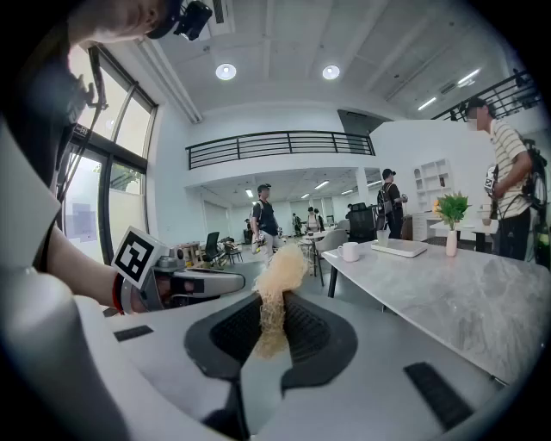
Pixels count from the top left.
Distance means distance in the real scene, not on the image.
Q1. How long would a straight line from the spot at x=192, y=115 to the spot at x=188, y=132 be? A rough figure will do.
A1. 0.5 m

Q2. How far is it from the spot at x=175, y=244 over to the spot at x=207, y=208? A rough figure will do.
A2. 2.0 m

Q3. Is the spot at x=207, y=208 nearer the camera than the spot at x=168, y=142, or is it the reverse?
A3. the spot at x=168, y=142

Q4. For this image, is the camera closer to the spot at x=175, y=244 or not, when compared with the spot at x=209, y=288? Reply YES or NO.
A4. NO

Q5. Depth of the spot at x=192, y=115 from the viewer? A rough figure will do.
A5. 2.8 m

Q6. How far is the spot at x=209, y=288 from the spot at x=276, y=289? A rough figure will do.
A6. 0.1 m

